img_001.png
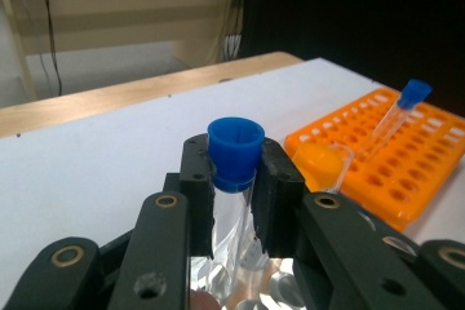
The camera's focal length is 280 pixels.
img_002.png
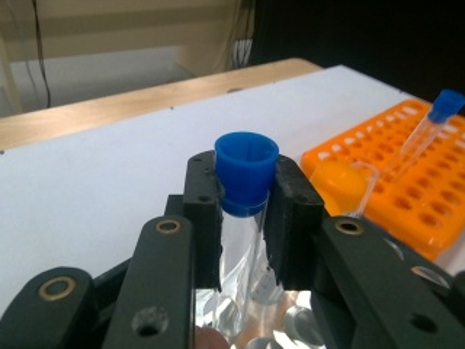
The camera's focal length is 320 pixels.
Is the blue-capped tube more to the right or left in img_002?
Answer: Right.
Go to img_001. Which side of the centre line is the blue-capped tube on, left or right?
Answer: Right.
